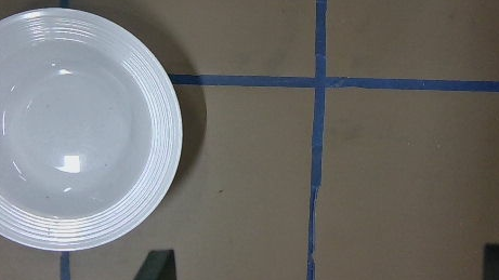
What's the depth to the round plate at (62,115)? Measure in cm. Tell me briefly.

Around 48.5 centimetres.

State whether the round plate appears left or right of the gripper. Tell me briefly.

Left, as far as I can tell.

